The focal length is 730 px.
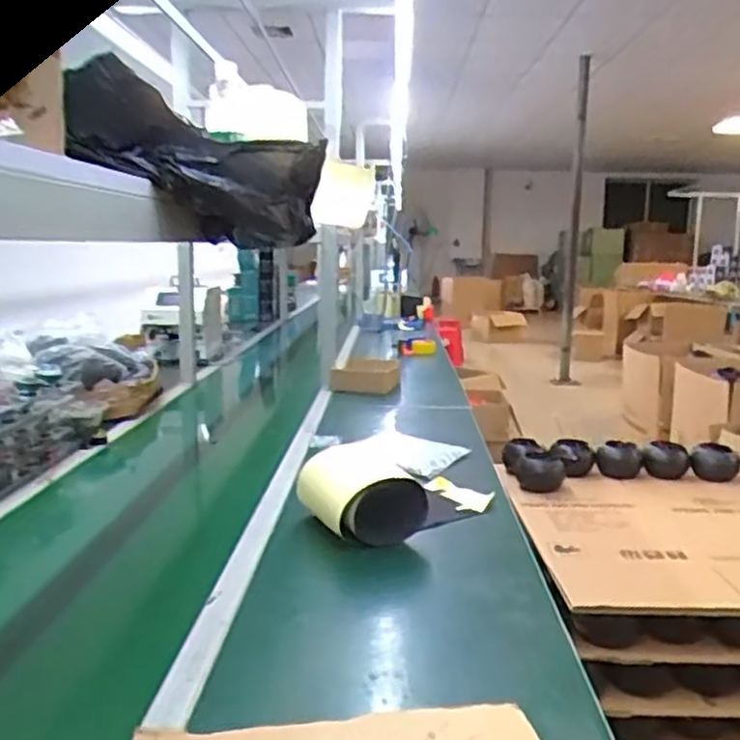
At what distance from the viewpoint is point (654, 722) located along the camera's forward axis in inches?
55.37

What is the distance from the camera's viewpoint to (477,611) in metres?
0.915

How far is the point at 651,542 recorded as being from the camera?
1607 mm

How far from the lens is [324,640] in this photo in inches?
33.28

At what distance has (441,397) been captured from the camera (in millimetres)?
2082

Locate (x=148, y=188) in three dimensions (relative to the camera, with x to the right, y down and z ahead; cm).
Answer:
(-20.2, -16.5, 66.2)

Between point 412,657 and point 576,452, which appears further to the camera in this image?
point 576,452

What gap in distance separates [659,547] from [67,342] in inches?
57.23

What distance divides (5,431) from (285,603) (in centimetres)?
68.4

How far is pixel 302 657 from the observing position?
0.818 meters

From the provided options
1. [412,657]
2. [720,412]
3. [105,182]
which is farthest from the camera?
[720,412]

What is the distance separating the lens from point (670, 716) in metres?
1.400

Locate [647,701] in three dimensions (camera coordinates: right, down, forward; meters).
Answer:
(0.532, 0.636, 1.390)

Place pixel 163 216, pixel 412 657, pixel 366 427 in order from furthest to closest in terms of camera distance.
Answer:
pixel 366 427
pixel 412 657
pixel 163 216

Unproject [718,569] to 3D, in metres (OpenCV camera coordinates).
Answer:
(0.723, 0.414, 1.508)

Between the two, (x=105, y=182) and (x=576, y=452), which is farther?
(x=576, y=452)

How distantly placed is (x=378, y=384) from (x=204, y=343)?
2.709 feet

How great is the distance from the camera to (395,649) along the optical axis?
0.802 m

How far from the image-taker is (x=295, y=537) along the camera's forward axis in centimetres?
108.4

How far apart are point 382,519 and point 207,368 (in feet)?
5.256

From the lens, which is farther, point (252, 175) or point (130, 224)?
point (252, 175)

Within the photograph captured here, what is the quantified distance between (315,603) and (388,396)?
1.190 metres

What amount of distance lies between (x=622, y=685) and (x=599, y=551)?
0.948ft
